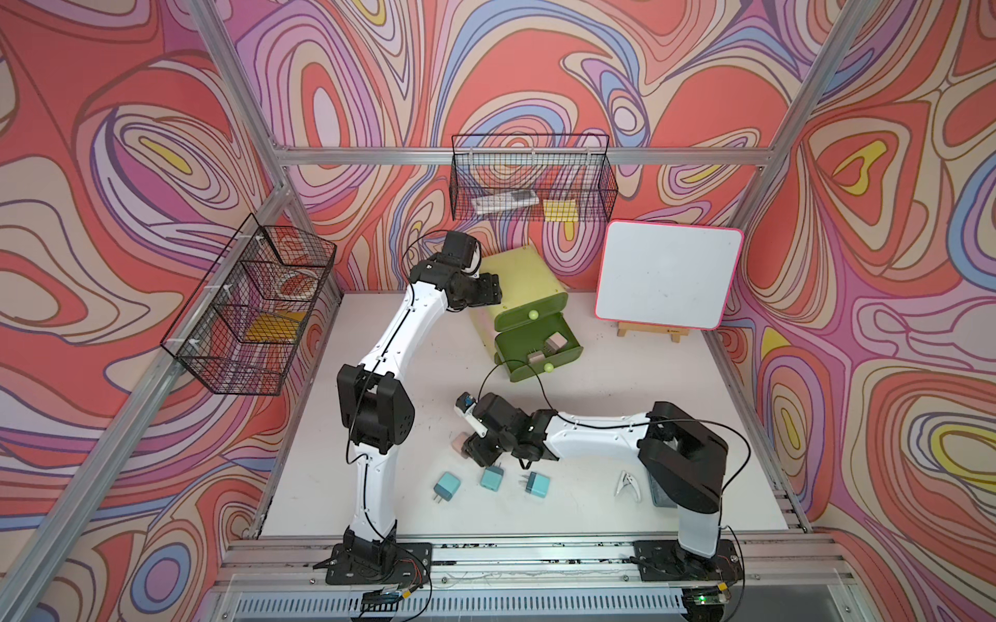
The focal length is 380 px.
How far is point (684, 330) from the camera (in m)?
1.058
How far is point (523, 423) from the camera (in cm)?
69.9
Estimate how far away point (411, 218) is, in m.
1.066
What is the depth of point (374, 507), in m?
0.615
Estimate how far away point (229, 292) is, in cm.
72.7
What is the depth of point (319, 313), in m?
1.169
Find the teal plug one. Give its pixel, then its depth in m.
(447, 485), 0.831 m
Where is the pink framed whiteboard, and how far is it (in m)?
(651, 272), 1.027 m
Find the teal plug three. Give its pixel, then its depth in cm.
(538, 484), 84.1 cm
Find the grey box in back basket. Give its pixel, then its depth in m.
(498, 202), 0.908 m
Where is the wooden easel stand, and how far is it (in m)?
(623, 328), 1.085 m
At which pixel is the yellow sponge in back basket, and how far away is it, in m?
(567, 207), 0.919 m
